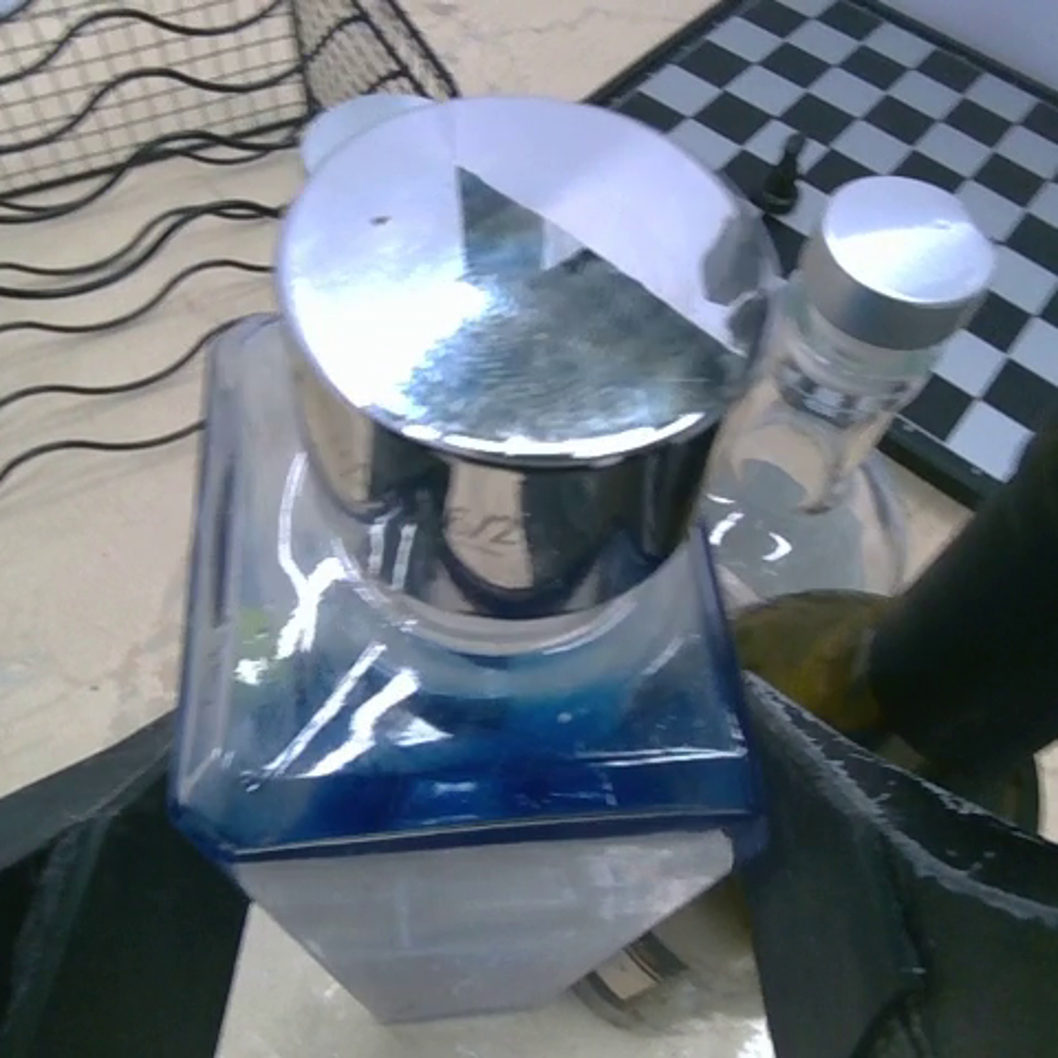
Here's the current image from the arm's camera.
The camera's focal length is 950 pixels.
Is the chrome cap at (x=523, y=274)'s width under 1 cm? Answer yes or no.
no
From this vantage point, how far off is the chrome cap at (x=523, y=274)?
6.8 cm
